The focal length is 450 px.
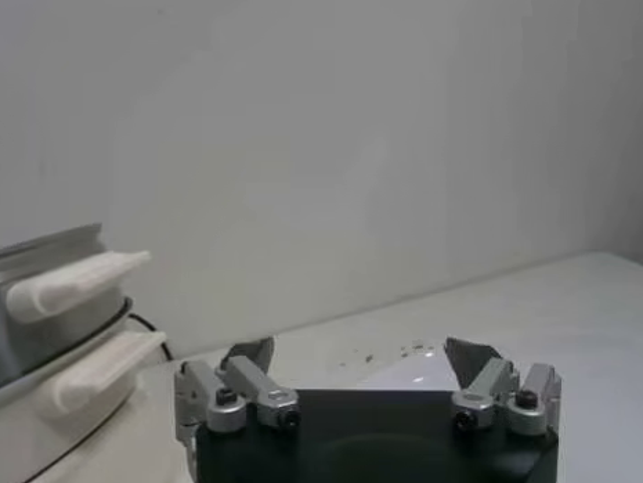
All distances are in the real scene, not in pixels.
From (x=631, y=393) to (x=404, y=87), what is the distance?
1.380 feet

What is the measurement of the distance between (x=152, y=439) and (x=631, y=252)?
62.7cm

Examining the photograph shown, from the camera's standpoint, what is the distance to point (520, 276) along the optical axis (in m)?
0.60

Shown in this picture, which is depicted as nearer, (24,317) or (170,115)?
(24,317)

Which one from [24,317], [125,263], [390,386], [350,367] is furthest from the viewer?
[350,367]

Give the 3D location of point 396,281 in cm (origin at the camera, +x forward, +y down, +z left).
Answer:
(63.1, 5.6, -10.5)

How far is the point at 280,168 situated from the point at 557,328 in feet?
1.27

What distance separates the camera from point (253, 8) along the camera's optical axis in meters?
0.58

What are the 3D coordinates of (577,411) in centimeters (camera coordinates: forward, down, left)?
(31.8, 12.3, -18.5)

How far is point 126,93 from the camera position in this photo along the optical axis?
618mm

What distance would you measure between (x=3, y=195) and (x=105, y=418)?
0.51 m

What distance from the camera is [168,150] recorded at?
2.055 ft

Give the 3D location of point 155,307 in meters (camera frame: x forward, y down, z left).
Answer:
(0.668, 0.096, 0.241)

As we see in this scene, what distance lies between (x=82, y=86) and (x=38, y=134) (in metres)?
0.10

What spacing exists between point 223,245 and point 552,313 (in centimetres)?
42.6

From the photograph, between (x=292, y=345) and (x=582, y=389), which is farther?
(x=292, y=345)

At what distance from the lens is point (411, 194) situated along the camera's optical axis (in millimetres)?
605

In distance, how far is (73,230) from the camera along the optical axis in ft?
1.07

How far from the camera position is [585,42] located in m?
0.55

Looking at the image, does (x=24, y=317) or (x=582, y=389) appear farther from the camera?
(x=582, y=389)

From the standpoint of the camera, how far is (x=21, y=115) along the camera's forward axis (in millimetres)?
638

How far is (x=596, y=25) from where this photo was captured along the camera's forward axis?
54.5 cm

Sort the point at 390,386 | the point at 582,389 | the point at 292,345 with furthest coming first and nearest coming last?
the point at 292,345 > the point at 390,386 > the point at 582,389
